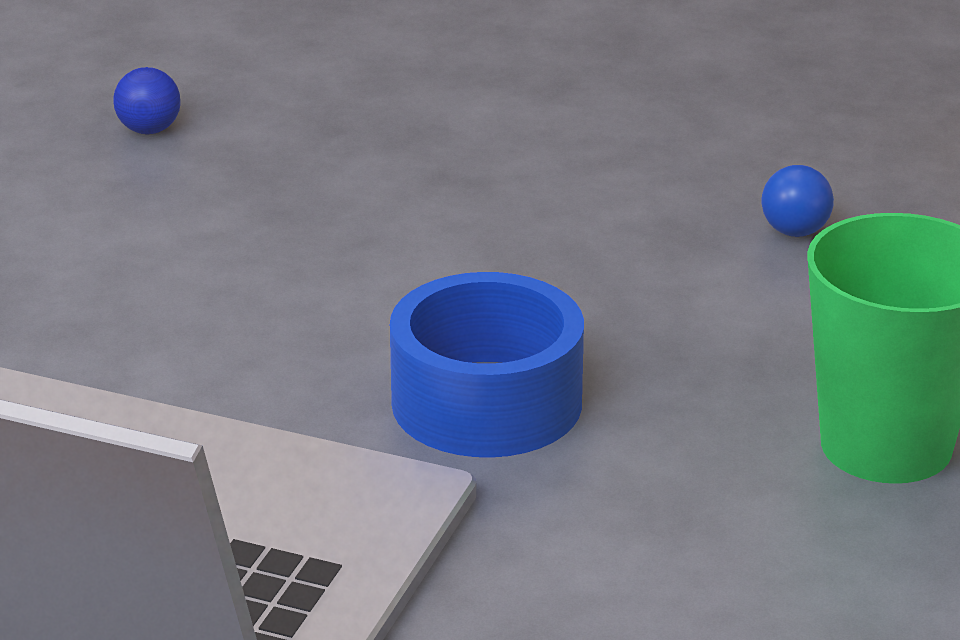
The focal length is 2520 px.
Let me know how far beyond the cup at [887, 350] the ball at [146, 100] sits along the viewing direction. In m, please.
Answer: 0.33
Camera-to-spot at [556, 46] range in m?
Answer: 1.61
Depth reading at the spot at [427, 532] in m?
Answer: 1.15
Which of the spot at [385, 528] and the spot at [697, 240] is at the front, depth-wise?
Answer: spot at [385, 528]
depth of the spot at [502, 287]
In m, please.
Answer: 1.27
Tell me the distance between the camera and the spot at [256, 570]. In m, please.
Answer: 1.13
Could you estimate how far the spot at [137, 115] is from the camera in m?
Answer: 1.49
